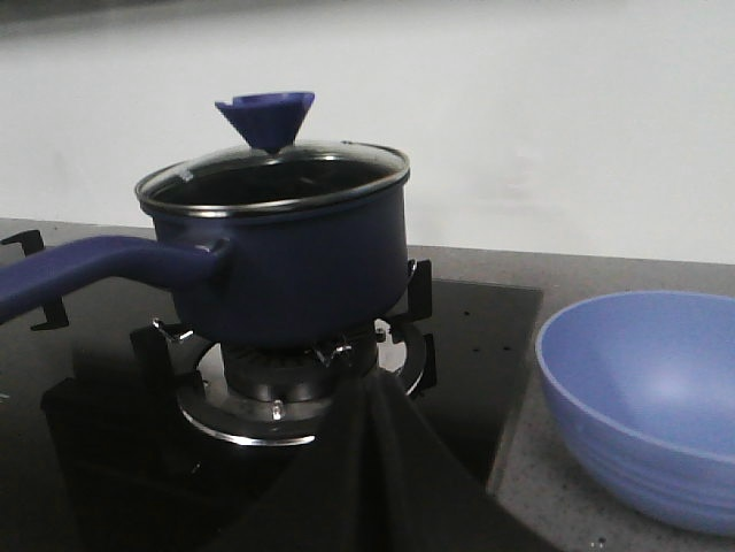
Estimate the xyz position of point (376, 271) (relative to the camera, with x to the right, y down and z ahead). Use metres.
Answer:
(0.002, 0.005, 0.331)

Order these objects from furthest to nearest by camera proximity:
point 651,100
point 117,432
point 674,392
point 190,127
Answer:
1. point 190,127
2. point 651,100
3. point 117,432
4. point 674,392

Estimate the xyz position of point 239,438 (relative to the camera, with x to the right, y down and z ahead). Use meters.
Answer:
(-0.080, 0.105, 0.339)

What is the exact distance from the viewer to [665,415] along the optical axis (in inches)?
12.81

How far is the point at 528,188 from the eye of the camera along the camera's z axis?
59.0 cm

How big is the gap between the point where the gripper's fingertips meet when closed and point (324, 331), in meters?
0.208

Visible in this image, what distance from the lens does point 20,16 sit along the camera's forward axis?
0.737 m

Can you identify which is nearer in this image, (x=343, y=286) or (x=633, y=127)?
(x=343, y=286)

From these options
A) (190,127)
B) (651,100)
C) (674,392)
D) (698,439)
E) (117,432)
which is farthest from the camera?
(190,127)

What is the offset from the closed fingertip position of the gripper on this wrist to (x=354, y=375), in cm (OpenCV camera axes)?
(-1.2, 4.1, 25.2)

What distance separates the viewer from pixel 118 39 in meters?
0.696

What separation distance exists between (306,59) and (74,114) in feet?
1.187

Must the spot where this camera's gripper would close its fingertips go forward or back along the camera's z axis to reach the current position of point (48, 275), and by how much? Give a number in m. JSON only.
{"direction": "forward", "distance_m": 0.093}

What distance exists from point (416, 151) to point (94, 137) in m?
0.455

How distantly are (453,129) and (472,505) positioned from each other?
55.7 cm

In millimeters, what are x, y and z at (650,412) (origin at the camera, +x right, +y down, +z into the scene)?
(161, 86, 329)

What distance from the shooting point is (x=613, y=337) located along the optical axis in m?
0.333

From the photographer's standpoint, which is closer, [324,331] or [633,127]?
[324,331]

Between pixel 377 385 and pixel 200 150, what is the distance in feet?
2.194

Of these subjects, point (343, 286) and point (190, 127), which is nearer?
point (343, 286)

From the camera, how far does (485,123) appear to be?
1.907 ft

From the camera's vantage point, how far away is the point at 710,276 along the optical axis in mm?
514

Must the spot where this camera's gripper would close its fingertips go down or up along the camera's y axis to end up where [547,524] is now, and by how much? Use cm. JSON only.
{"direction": "down", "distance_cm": 9.5}

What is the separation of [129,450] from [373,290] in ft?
0.589

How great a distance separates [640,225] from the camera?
56.6 cm

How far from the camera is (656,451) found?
0.225m

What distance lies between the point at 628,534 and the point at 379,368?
182 millimetres
